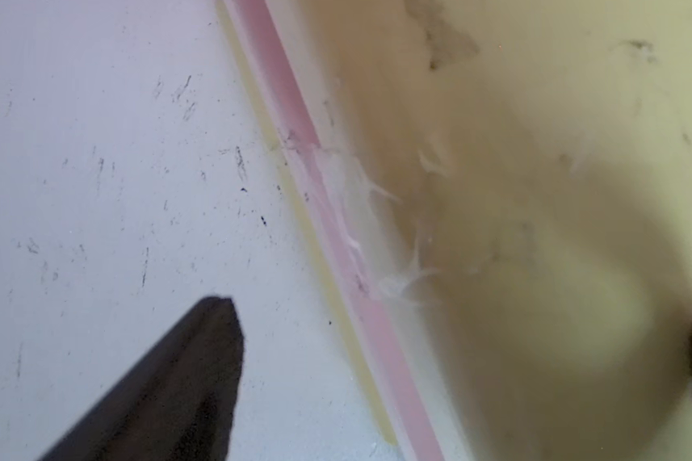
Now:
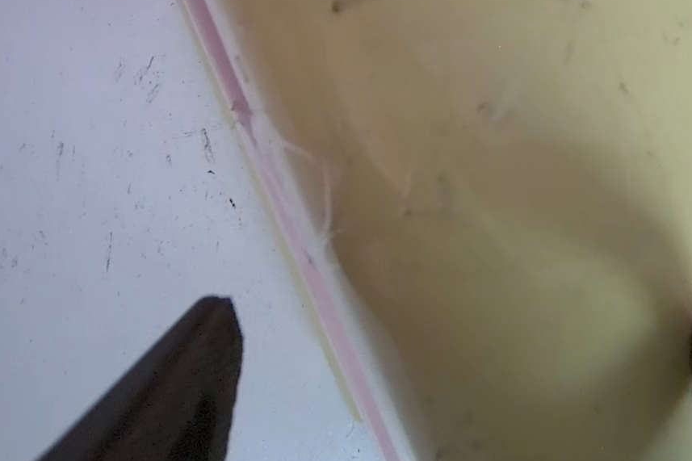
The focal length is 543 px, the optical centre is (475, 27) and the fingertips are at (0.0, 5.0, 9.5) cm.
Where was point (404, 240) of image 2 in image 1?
[491, 284]
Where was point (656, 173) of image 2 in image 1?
out of view
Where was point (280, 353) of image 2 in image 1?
[306, 370]
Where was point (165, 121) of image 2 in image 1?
[200, 139]
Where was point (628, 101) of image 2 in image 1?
[690, 151]
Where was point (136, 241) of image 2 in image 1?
[171, 257]
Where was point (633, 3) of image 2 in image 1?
out of view
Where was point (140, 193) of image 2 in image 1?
[175, 209]
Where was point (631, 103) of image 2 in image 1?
out of view
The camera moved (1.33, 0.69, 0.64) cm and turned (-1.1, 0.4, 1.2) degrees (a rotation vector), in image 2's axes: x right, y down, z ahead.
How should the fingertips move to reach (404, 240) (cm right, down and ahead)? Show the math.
Match in image 1: (491, 284)
Lens distortion: small
Without the rotation = (491, 284) rotated by (1.1, -0.4, -1.2) degrees = (492, 271)
Shift in x = 492 − 404 = 88 px
Pixels from centre = 492 − 475 = 17 px
Depth = (focal length × move right − pixels from centre × move ahead) ÷ shift = (543 × 1.33 − 17 × 0.64) ÷ 88 = (722.19 − 10.88) ÷ 88 = 711.31 ÷ 88 = 8.1 cm
Right of the camera ≈ -1.1 cm
Down from the camera ≈ 3.0 cm
Offset = (right, down, depth) − fingertips = (-1.1, 3.0, 8.1) − (0.0, 5.0, 9.5) = (-1.1, -2.0, -1.4) cm
Between the fingers? no
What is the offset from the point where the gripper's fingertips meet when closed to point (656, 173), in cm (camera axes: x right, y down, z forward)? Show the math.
Match in image 1: out of view, so can't triangulate
Depth ≈ 10.0 cm
Right of the camera ≈ 3.3 cm
Down from the camera ≈ 2.5 cm
Offset = (right, down, depth) − fingertips = (3.3, 2.5, 10.0) − (0.0, 5.0, 9.5) = (3.3, -2.5, 0.5) cm
Between the fingers? no
